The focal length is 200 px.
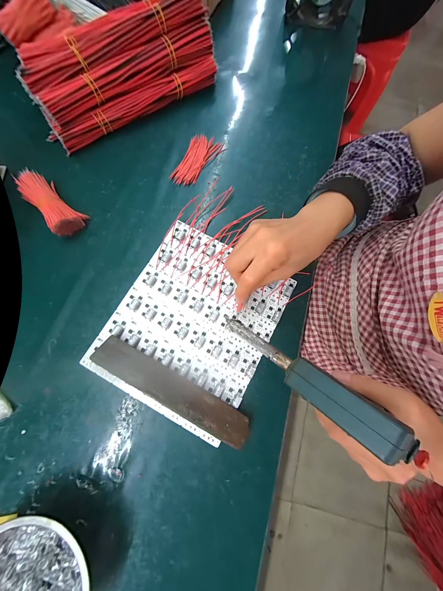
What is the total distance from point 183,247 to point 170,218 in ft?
0.182

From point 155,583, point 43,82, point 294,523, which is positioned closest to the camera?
point 155,583

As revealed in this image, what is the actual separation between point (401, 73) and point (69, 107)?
7.639 ft

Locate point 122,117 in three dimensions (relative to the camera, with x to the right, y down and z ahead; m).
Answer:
(-0.163, -0.292, 0.330)

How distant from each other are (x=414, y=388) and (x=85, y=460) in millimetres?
390

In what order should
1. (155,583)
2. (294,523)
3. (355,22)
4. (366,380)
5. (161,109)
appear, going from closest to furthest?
1. (366,380)
2. (155,583)
3. (161,109)
4. (355,22)
5. (294,523)

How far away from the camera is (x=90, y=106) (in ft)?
1.005

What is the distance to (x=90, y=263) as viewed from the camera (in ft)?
0.950

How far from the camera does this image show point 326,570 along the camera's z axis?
31.70 inches

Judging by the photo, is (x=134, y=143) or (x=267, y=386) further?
(x=134, y=143)

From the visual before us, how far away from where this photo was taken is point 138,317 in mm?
276

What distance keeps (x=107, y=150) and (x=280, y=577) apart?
1452mm

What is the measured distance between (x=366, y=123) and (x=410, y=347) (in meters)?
1.724

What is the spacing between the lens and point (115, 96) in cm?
31.1

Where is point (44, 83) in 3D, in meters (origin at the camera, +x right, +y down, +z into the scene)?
(-0.244, -0.292, 0.277)

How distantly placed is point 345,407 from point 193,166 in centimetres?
36.9

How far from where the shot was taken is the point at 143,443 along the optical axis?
0.803ft

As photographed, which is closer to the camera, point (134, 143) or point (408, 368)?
point (408, 368)

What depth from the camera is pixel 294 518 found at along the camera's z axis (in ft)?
2.730

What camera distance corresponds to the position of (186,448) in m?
0.245

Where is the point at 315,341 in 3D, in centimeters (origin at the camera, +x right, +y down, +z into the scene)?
(16.7, 8.2, 35.7)

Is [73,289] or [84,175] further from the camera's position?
[84,175]

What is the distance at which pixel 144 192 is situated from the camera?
1.061 ft
